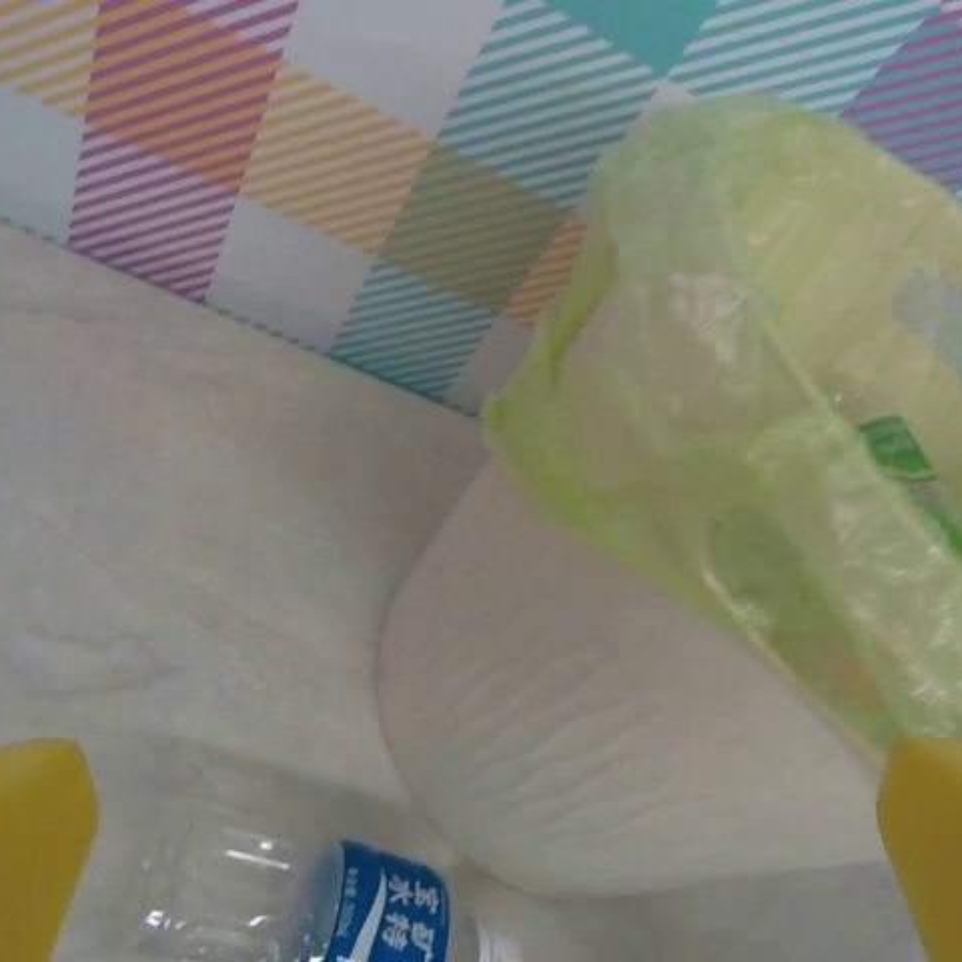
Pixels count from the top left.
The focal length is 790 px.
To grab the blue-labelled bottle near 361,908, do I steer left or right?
left
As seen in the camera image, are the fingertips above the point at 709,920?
yes
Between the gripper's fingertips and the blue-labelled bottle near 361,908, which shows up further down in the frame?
the blue-labelled bottle near 361,908
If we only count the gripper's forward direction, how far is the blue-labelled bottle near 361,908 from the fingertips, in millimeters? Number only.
129
